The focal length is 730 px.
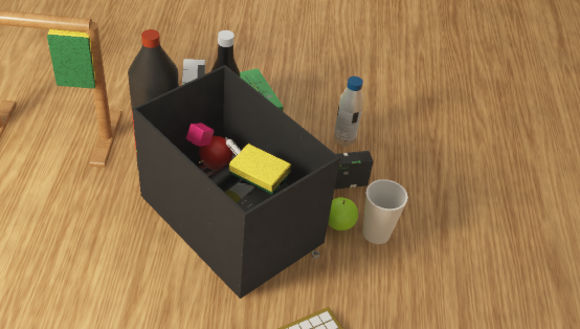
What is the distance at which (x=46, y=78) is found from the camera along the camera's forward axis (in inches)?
62.98

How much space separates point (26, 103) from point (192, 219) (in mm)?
542

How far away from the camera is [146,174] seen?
51.56 inches

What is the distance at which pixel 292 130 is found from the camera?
48.97 inches

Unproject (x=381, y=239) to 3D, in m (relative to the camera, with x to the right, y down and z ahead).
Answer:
(0.167, 0.137, 1.333)

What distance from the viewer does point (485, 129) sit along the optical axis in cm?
159.7

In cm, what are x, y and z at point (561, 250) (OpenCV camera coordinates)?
(50.6, 16.1, 137.1)

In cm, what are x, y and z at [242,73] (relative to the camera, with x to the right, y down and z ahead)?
(-10.2, -19.2, 155.3)

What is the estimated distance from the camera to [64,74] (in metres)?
1.33

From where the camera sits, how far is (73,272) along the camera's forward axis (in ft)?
4.07

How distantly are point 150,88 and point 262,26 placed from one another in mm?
615

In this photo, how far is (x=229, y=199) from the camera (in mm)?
1098

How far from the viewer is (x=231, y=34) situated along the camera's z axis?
1.38 m

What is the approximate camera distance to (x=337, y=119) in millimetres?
1493
